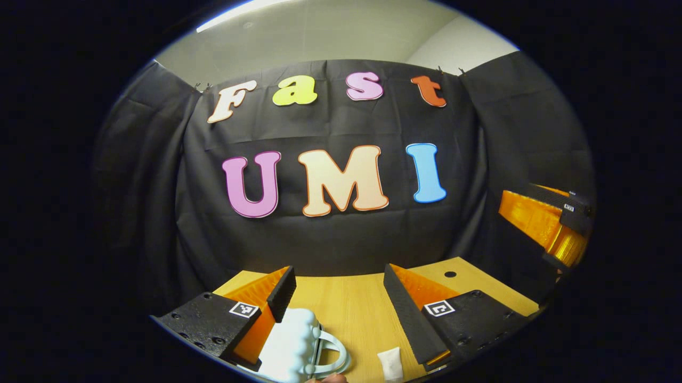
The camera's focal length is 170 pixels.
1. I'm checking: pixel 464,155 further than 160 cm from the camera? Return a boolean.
False
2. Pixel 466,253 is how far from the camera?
It's about 62.3 cm away.
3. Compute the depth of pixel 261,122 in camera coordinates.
Looks like 68.0 cm.
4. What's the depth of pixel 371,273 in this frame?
Pixel 371,273 sits about 68.6 cm away.
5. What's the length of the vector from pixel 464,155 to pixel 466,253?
Roughly 54.9 cm in a straight line.
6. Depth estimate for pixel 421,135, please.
Approximately 68.5 cm.
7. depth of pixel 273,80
Looks like 68.6 cm.
